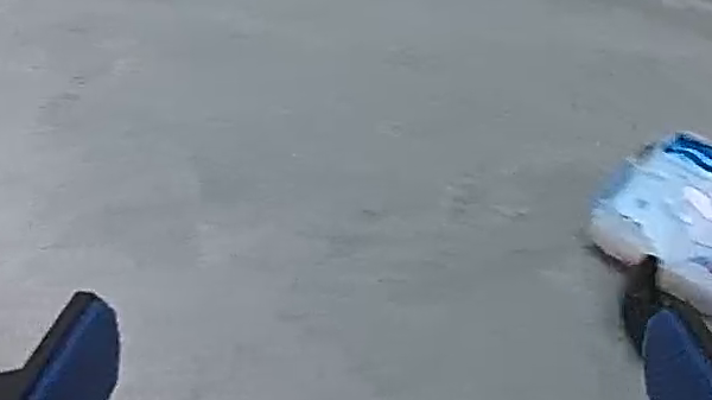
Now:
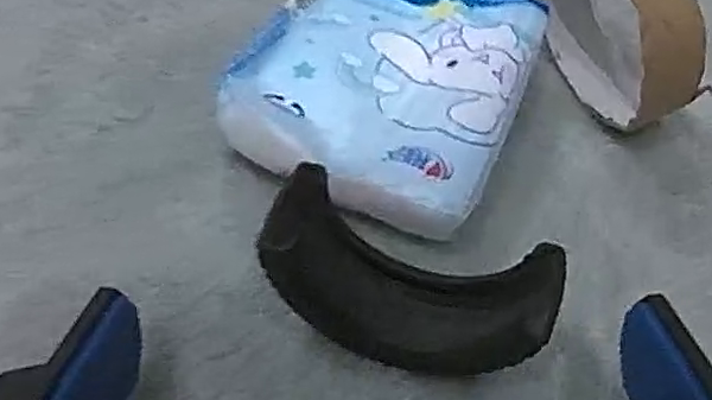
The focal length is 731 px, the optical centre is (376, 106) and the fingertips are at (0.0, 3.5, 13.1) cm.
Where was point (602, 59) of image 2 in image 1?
out of view
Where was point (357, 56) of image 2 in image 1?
[672, 198]
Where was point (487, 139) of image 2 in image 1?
out of view
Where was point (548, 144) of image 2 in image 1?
out of view
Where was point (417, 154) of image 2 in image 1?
[705, 260]
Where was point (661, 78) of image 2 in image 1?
out of view
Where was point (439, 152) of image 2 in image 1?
out of view
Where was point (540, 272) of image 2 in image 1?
out of view
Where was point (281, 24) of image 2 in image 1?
[627, 172]
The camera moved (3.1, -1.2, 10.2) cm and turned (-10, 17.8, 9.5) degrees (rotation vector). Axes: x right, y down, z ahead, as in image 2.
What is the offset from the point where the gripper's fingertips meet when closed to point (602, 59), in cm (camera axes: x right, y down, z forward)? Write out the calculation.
In image 1: out of view, so can't triangulate
Depth ≈ 19.3 cm
Right of the camera ≈ 6.2 cm
Down from the camera ≈ -1.3 cm
From the fingertips = (right, down, depth) − fingertips = (6.2, -1.3, 19.3) − (0.0, 3.5, 13.1) = (6.2, -4.8, 6.2) cm
Would the fingertips close on that exact spot? no
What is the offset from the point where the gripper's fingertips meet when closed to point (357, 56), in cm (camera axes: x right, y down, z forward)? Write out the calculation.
In image 1: (672, 198)
Lens distortion: too large to triangulate
Depth ≈ 16.3 cm
Right of the camera = (x − centre x) × depth / focal length = (357 − 376) × 16.3 / 731 = -0.4 cm
Down from the camera = (y − centre y) × depth / focal length = (56 − 106) × 16.3 / 731 = -1.1 cm
From the fingertips = (right, down, depth) − fingertips = (-0.4, -1.1, 16.3) − (0.0, 3.5, 13.1) = (-0.4, -4.6, 3.2) cm
Would the fingertips close on that exact spot? no
